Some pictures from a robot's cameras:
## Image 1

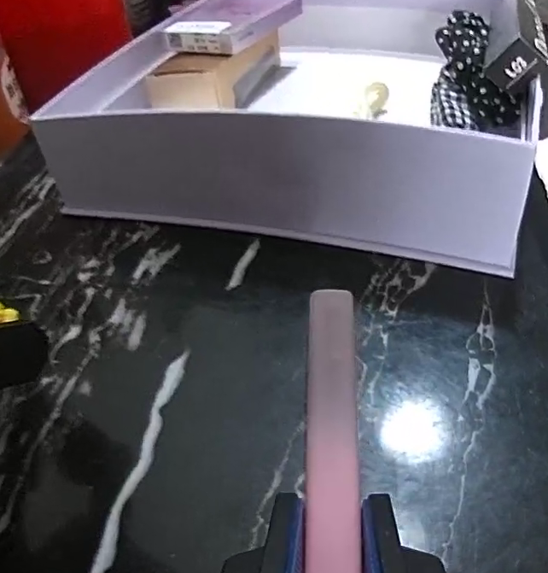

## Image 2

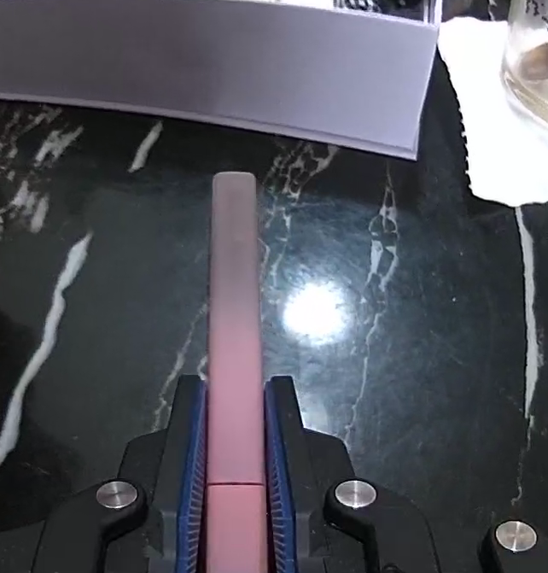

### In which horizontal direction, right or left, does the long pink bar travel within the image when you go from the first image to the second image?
Left.

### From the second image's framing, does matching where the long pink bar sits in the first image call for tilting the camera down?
No.

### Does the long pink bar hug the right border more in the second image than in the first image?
No.

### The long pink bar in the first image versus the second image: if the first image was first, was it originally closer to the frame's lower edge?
Yes.

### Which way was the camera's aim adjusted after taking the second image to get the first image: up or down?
Up.

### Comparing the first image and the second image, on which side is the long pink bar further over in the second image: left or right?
Left.

